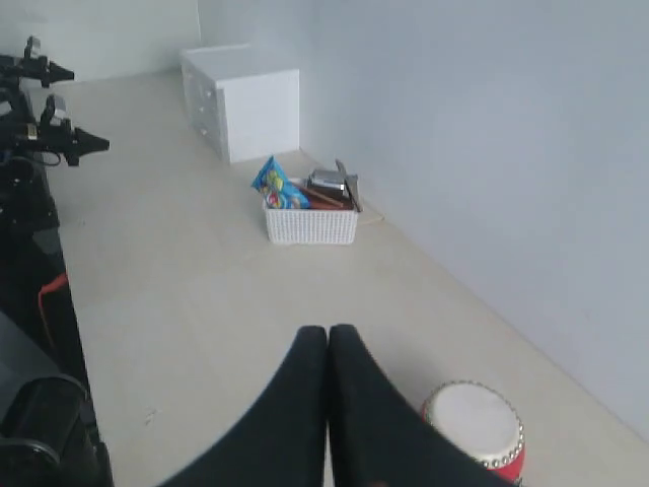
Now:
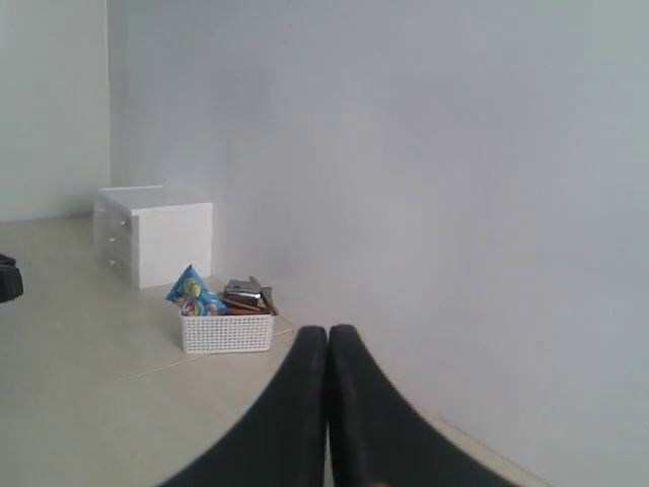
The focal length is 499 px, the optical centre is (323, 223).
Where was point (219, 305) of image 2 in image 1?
[301, 200]
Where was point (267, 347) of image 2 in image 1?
[351, 240]
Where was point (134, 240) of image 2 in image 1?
[221, 114]
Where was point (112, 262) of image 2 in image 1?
[203, 131]
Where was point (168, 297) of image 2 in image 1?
[254, 185]
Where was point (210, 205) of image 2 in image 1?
[295, 73]
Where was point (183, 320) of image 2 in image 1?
[266, 212]
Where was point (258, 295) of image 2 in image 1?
[342, 186]
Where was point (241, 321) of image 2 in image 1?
[324, 216]
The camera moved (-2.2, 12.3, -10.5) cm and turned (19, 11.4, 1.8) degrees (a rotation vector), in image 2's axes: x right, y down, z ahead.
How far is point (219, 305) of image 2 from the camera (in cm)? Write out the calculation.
Same point in image 1: (301, 200)
Lens distortion: small
Corrected for the turn = (301, 200) rotated by (-19, -11.4, -1.8) degrees = (197, 374)
Disparity in y = 374 - 305 = 69 px
Pixels from centre = 374 - 223 = 151 px
Depth = (focal length · move down - pixels from centre · move ahead) / disparity = (499 · 12.3 - 151 · (-10.5)) / 69 = (6137.7 - (-1585.5)) / 69 = 7723.2 / 69 = 111.9 cm
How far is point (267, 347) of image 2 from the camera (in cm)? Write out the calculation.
Same point in image 1: (351, 240)
Lens distortion: small
Corrected for the turn = (351, 240) rotated by (-19, -11.4, -1.8) degrees = (252, 416)
Disparity in y = 416 - 347 = 69 px
Pixels from centre = 416 - 223 = 193 px
Depth = (focal length · move down - pixels from centre · move ahead) / disparity = (499 · 12.3 - 193 · (-10.5)) / 69 = (6137.7 - (-2026.5)) / 69 = 8164.2 / 69 = 118.3 cm
